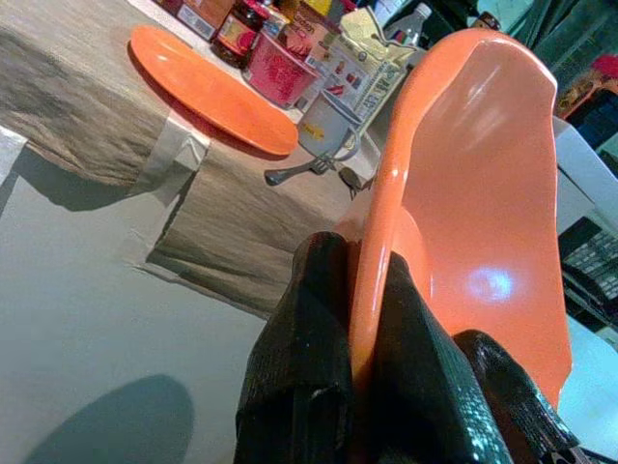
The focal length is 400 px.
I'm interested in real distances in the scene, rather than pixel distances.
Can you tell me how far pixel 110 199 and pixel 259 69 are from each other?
0.356 m

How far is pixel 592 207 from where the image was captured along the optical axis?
0.492 metres

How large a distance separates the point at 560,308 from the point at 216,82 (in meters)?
0.462

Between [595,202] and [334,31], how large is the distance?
45.3 cm

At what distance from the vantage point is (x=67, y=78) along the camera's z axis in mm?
327

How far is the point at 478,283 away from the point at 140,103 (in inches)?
12.42

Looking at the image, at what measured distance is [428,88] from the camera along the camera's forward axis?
0.083 m

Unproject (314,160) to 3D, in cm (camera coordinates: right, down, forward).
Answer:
(0.1, -10.0, 55.4)

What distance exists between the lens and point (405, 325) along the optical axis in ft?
0.208

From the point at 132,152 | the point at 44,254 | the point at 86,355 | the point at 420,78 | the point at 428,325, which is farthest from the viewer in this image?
the point at 86,355

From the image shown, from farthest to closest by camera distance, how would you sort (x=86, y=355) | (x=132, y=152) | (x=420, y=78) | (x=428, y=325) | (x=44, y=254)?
(x=86, y=355) → (x=44, y=254) → (x=132, y=152) → (x=420, y=78) → (x=428, y=325)

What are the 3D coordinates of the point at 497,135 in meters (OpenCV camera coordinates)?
(0.081, -0.042, 0.172)

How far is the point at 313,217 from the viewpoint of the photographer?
1.460 ft

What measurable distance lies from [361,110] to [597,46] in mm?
458

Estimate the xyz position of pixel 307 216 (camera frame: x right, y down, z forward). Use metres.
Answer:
(-0.007, -0.018, 0.443)

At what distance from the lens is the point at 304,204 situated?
0.438 metres

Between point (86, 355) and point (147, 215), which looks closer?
point (147, 215)

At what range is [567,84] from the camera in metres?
0.709

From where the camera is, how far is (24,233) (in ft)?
1.407

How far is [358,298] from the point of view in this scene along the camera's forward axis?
2.58 inches

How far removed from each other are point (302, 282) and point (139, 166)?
0.360 metres

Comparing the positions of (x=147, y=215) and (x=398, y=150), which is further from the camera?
(x=147, y=215)

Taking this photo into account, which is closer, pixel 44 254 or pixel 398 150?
pixel 398 150
